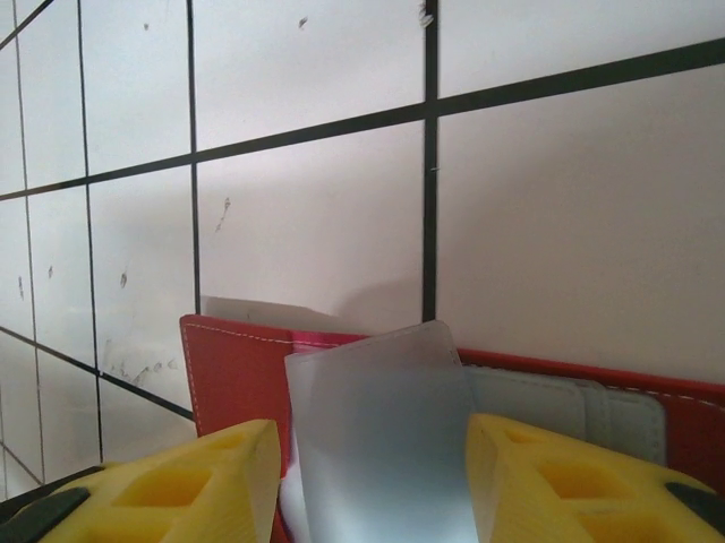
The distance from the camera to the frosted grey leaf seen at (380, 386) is 0.102 meters.
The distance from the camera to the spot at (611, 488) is 0.066 meters.
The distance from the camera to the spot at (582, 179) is 0.084 meters.
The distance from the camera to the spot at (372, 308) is 0.117 meters.
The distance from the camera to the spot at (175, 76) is 0.169 meters.
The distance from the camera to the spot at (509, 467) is 0.068 meters.
